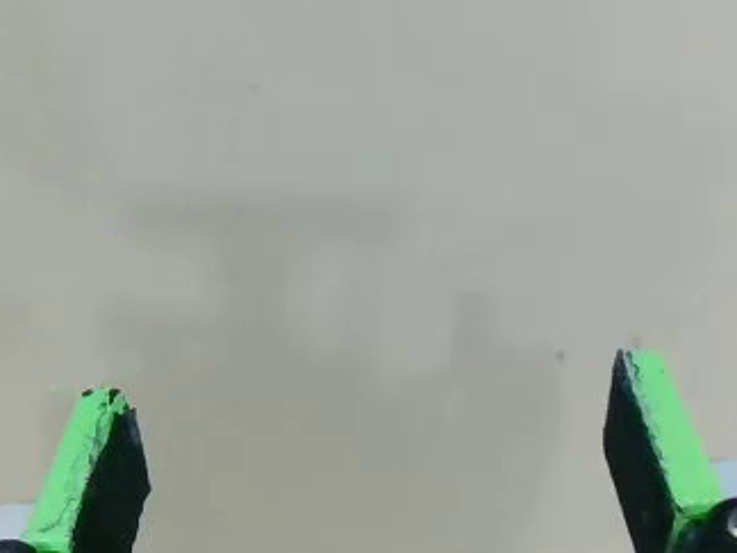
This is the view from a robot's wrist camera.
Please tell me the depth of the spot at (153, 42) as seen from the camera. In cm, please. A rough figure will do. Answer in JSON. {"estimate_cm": 26}
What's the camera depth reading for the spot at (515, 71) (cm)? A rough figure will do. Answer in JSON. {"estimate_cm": 27}
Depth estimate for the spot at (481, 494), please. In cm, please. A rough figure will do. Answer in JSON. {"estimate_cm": 26}
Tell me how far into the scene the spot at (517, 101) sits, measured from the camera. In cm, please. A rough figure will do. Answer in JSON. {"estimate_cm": 27}
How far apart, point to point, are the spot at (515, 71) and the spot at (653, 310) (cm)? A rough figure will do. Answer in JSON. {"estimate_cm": 9}
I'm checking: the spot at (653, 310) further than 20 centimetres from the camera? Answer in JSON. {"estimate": true}
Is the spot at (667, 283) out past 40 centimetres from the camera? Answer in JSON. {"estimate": false}
